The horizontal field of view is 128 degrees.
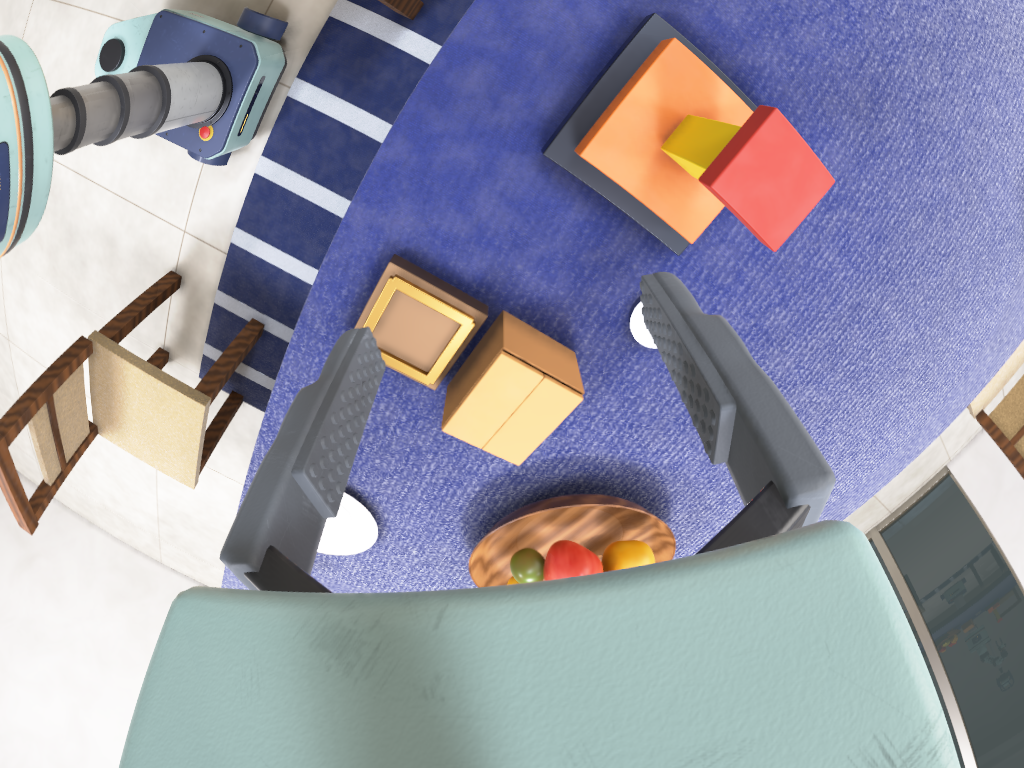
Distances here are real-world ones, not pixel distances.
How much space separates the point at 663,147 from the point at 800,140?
0.181 meters

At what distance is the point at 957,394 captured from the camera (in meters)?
0.758

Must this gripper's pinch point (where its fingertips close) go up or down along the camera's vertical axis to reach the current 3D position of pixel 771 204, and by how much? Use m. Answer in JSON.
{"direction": "up", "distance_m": 0.112}

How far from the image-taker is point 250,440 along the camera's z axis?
5.944 ft

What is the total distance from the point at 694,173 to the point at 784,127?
6.10 inches

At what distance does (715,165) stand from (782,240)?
7.8 cm

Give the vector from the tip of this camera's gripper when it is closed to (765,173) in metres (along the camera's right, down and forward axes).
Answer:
(0.180, -0.130, 0.131)

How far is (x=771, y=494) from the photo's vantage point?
6.1 centimetres

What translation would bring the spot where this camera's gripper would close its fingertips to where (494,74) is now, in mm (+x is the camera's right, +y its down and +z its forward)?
(-19, -341, 313)

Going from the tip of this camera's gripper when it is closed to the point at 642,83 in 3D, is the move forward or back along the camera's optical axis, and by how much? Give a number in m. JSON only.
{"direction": "forward", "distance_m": 0.249}

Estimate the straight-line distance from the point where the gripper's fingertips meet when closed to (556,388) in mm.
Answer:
454

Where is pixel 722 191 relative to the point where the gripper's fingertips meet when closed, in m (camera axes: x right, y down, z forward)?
(0.148, -0.115, 0.141)

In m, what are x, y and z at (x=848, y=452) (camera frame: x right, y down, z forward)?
(0.777, 0.158, 0.848)

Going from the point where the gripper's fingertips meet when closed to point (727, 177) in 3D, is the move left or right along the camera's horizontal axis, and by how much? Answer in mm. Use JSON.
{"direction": "right", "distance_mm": 150}

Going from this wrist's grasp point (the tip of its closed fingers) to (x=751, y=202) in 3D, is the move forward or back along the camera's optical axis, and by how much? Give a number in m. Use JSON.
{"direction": "forward", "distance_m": 0.145}

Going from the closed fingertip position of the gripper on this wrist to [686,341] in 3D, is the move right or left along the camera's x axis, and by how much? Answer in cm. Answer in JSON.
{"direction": "right", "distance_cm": 4.0}

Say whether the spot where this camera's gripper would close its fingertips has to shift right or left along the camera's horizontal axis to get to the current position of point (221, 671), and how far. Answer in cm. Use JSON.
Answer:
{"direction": "left", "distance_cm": 3.0}

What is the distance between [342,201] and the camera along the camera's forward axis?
121.4 centimetres

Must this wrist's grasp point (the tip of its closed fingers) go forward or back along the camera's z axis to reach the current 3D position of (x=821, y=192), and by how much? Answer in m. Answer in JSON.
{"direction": "forward", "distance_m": 0.135}

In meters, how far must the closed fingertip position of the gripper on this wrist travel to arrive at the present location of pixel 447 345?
0.494
